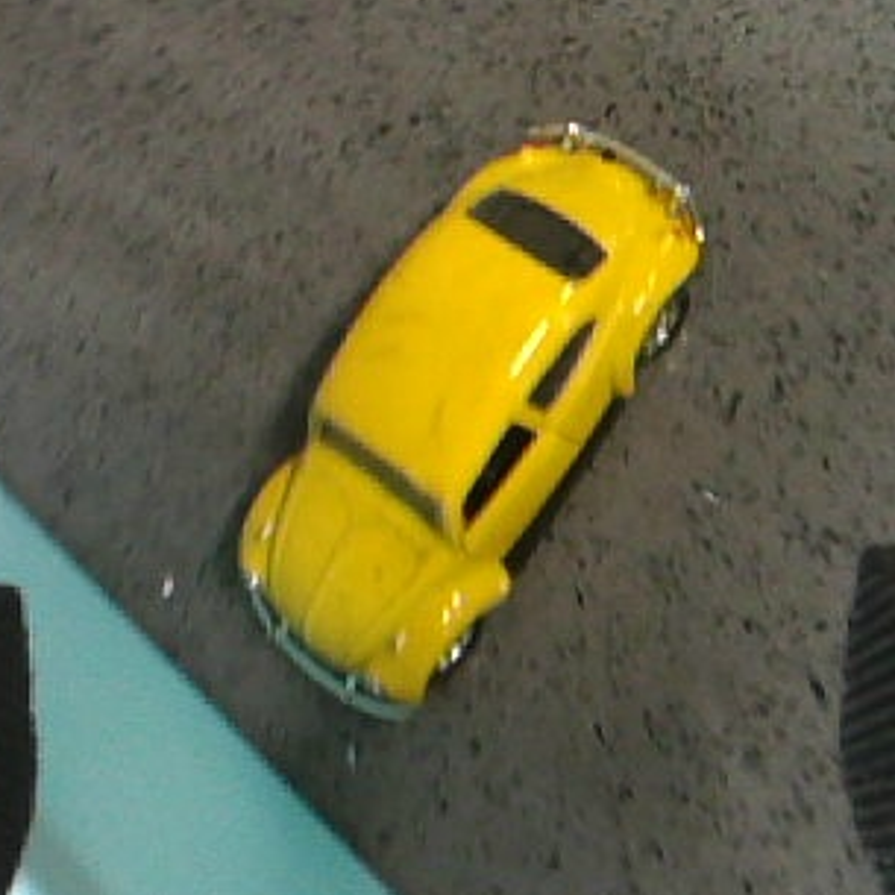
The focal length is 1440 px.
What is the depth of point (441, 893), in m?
0.267
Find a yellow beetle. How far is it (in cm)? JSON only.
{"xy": [479, 368], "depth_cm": 24.5}
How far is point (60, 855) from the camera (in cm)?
18.9
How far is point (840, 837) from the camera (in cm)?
24.5
